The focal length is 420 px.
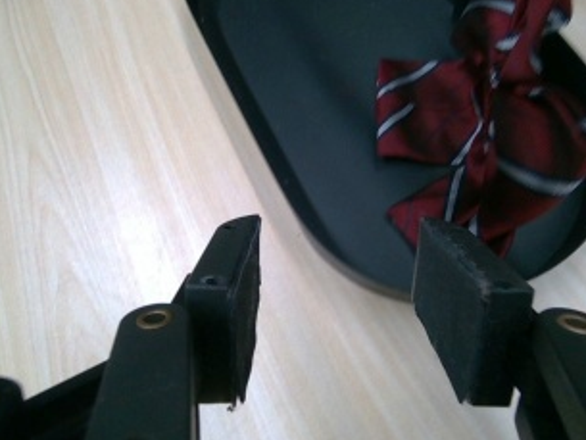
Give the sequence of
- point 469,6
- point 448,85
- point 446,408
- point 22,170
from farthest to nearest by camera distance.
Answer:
point 22,170 → point 448,85 → point 469,6 → point 446,408

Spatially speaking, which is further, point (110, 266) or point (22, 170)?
point (22, 170)

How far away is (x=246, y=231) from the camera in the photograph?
0.09m

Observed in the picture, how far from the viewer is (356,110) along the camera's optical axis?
23.4 cm

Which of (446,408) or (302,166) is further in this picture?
(302,166)

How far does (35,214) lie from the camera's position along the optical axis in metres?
0.24

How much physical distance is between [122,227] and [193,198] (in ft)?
0.14

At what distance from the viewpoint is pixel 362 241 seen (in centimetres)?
21.0

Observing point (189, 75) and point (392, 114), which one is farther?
point (189, 75)

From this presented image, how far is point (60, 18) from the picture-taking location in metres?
0.30

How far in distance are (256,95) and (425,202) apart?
0.12 metres

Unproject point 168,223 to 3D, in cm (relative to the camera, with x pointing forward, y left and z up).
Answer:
(23.1, 6.9, -0.2)

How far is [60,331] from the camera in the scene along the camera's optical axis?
21.9cm

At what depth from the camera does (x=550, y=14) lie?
16.1 centimetres

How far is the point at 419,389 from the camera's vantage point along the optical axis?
0.19m

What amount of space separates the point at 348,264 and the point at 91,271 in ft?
0.46

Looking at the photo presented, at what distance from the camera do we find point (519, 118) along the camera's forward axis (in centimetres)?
15.5

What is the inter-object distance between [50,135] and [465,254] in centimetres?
26.7

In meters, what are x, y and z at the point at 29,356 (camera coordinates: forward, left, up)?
(0.217, 0.136, -0.071)

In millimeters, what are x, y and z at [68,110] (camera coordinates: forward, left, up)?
(267, 144, 70)

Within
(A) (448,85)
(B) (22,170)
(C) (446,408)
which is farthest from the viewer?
(B) (22,170)

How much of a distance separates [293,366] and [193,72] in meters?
0.19
